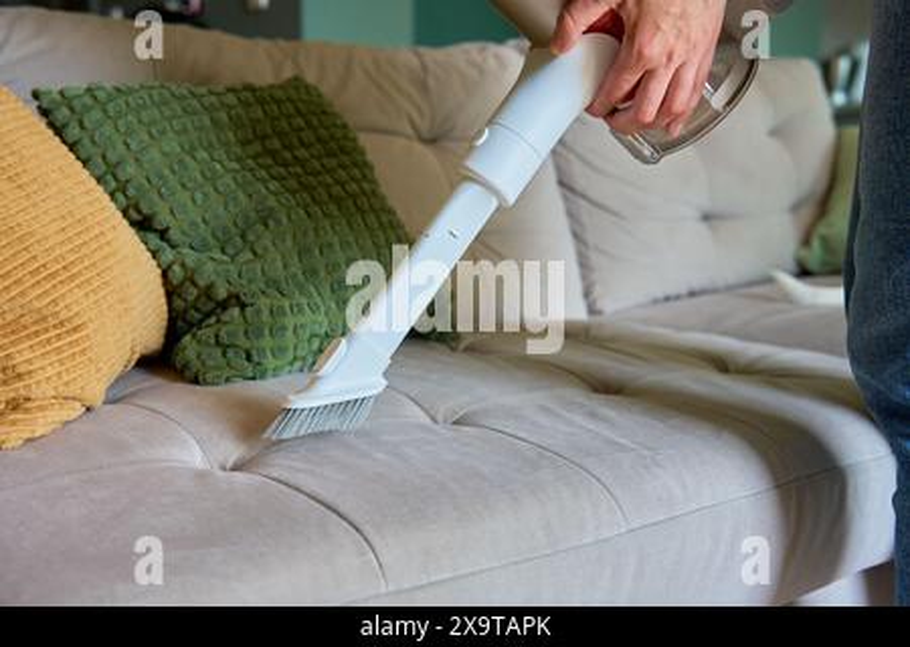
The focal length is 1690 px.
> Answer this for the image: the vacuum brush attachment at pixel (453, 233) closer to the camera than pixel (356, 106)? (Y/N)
Y.
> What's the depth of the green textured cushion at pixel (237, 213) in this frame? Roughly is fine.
2.0 m.
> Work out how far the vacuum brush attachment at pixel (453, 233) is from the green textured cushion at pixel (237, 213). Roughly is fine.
0.4 m.
